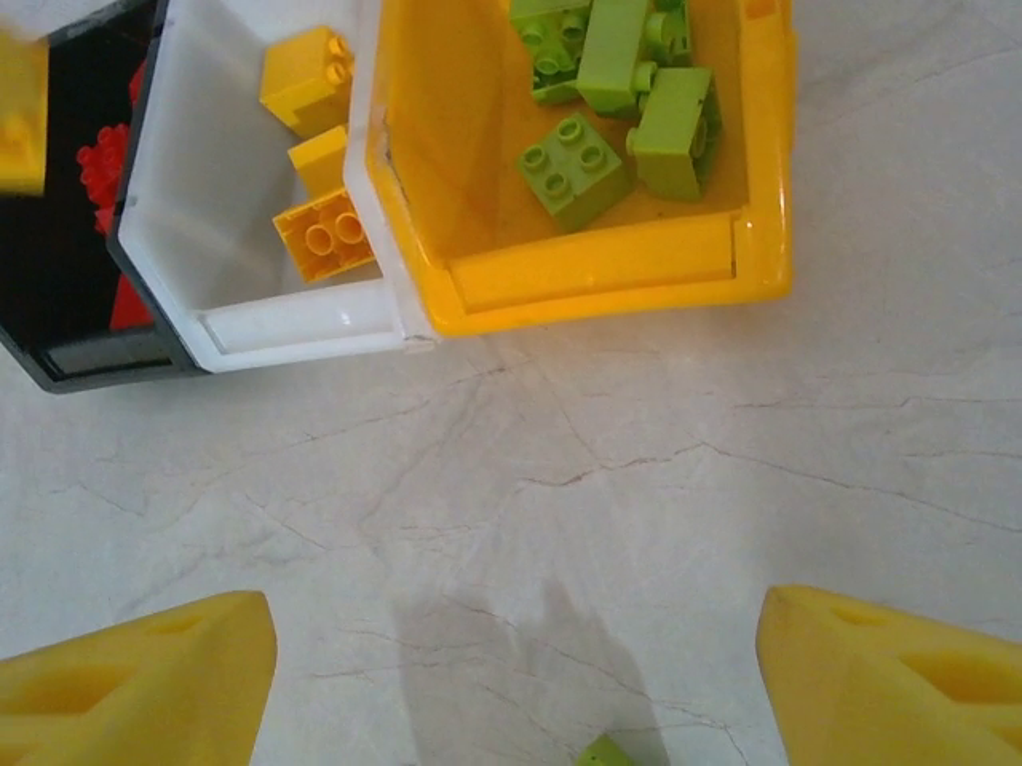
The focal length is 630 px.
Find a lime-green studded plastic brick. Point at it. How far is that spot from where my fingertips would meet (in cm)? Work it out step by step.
Where the fingertips would meet: at (513, 621), depth ≈ 9.3 cm
Lime-green studded plastic brick: at (572, 171), depth ≈ 23.2 cm
Forward = object depth − fingertip depth = 23.2 − 9.3 = 13.9 cm
Right of the fingertips ≈ 2.4 cm
Down from the fingertips ≈ -11.4 cm
Distance = √(forward² + right² + down²) = √(13.9² + 2.4² + (-11.4)²) = 18.1 cm
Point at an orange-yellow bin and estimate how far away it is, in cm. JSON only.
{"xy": [491, 264], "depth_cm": 20.7}
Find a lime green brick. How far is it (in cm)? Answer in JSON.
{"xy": [633, 39], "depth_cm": 20.7}
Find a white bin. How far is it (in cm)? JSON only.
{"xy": [214, 176], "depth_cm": 28.1}
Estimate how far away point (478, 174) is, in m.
0.25
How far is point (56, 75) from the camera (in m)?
0.33
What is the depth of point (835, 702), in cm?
7.3
